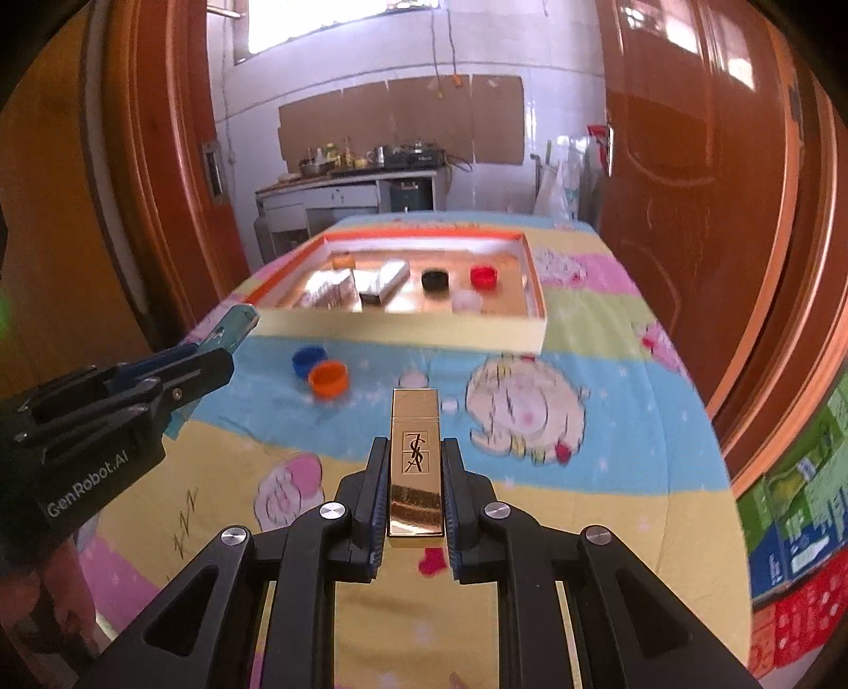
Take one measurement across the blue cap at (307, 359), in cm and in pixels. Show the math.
True span ~ 3.0 cm
Edge pixels: (294, 372), (321, 346)
Span in pixels = sqrt((321 - 294)**2 + (372 - 346)**2) = 37 px
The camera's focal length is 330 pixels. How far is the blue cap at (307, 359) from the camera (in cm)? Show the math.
Depth = focal length * true span / span in pixels = 330 * 3.0 / 37 = 26.8 cm
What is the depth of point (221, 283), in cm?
39.2
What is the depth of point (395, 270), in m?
0.357
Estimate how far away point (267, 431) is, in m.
0.209
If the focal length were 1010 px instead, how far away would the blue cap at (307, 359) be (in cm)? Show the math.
Depth = focal length * true span / span in pixels = 1010 * 3.0 / 37 = 81.9 cm
